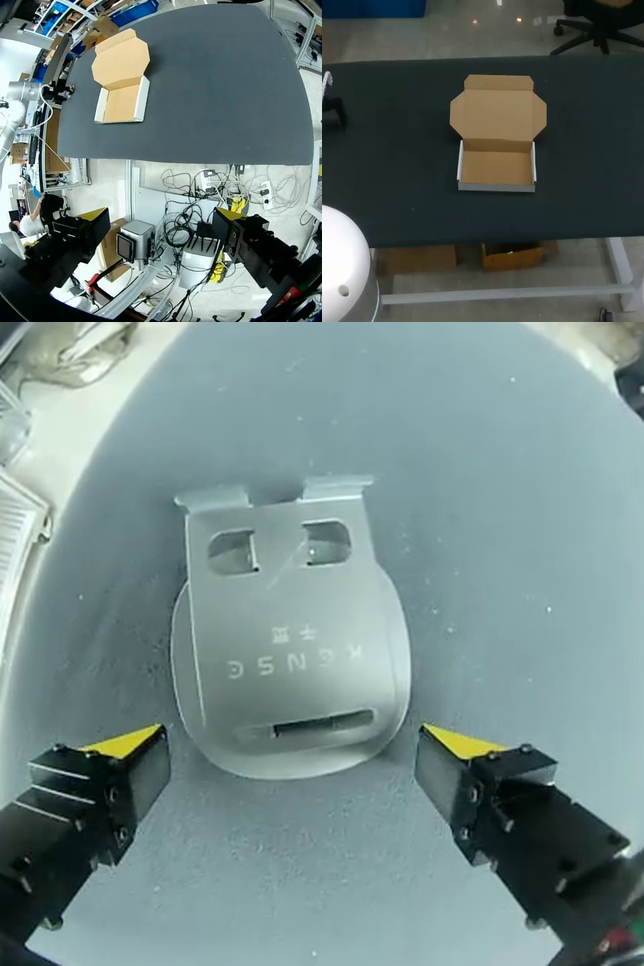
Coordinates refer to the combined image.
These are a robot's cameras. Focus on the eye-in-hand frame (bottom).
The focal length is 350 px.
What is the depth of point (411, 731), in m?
0.12
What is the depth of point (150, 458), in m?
0.13
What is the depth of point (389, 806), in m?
0.12
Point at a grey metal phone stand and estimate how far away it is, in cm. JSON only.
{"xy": [285, 640], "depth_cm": 10.3}
